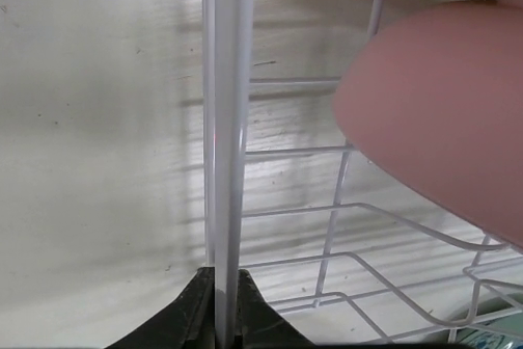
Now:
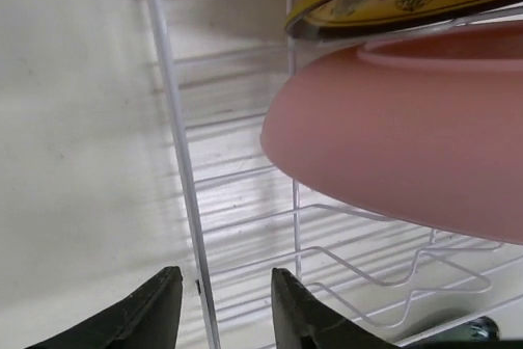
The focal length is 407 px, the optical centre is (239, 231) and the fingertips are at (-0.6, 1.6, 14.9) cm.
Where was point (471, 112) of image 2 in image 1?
out of view
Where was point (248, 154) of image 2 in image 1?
[289, 128]
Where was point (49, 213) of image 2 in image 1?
[44, 194]
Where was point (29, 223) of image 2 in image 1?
[23, 207]
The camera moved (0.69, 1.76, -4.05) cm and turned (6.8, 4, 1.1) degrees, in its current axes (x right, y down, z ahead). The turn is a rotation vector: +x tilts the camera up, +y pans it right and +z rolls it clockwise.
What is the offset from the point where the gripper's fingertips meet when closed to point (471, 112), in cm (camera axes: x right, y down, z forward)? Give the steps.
Same point in image 1: out of view, so can't triangulate
Depth: about 8.8 cm
Right of the camera = (x - centre x) * depth / focal length = (471 - 239) * 8.8 / 407 = 5.0 cm
Down from the camera = (y - centre y) * depth / focal length = (112 - 231) * 8.8 / 407 = -2.6 cm
From the fingertips = (right, down, depth) - fingertips = (5.0, -2.6, 8.8) - (-0.6, 1.6, 14.9) = (5.6, -4.2, -6.1) cm
Would closing now pinch that exact spot? no
